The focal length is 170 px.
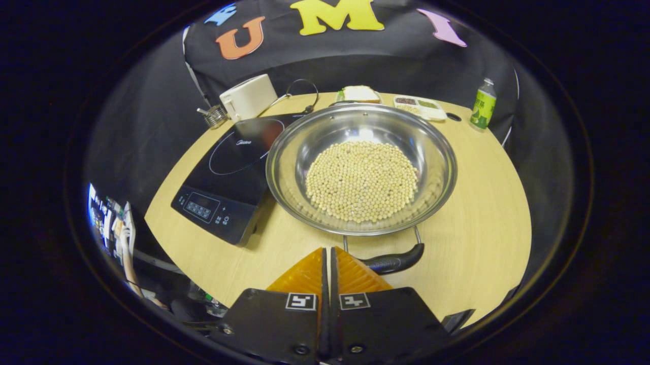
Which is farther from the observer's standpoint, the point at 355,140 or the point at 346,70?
the point at 346,70

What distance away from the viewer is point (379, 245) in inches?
7.94

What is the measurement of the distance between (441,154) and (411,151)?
0.203 feet

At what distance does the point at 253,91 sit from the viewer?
44.4 centimetres

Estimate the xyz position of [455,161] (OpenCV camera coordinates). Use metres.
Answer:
(0.179, -0.038, 0.172)

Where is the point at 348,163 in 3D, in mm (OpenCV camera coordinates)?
(38, -43, 275)

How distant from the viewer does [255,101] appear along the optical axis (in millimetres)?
470

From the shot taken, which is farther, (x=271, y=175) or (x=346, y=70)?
(x=346, y=70)

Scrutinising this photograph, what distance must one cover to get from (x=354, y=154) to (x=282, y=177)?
0.445 ft

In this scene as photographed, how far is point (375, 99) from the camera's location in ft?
1.312

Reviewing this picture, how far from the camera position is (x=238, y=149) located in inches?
12.35

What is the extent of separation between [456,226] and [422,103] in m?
0.451

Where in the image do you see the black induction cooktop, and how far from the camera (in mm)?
[223,177], 264 mm

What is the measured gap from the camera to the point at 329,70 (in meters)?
0.542

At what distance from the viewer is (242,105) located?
44.0 centimetres

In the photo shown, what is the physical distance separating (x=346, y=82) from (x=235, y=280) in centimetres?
83.1

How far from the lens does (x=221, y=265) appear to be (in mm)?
209

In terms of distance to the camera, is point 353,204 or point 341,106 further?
point 341,106
